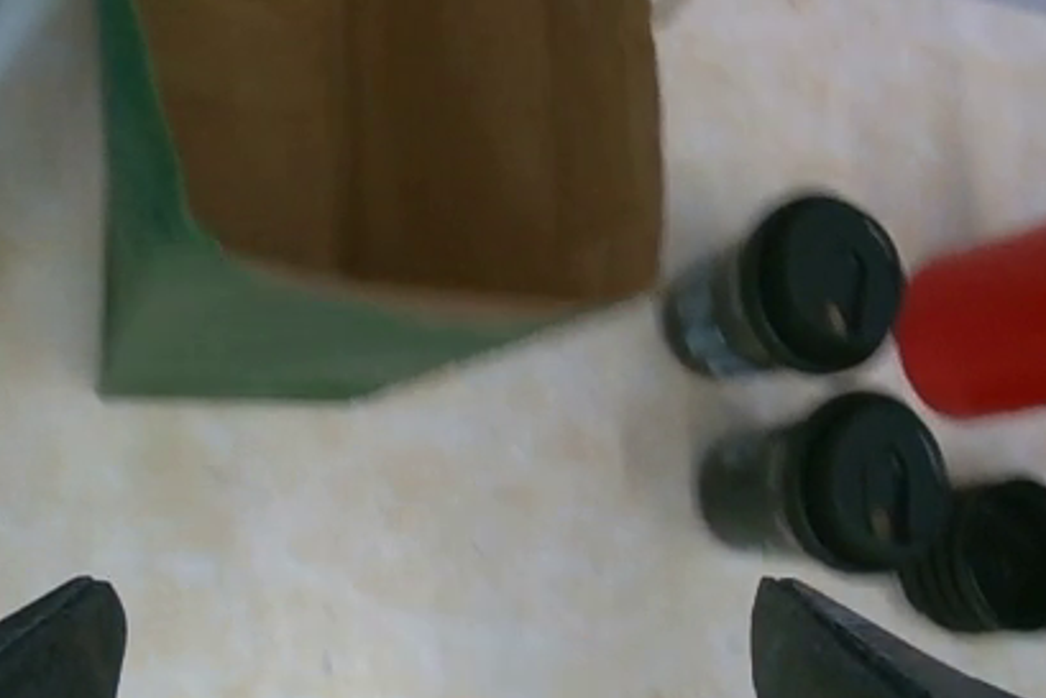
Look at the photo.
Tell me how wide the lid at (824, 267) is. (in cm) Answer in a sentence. The lid at (824, 267) is roughly 7.8 centimeters across.
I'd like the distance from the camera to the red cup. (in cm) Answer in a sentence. From the lens, the red cup is about 57.9 centimeters away.
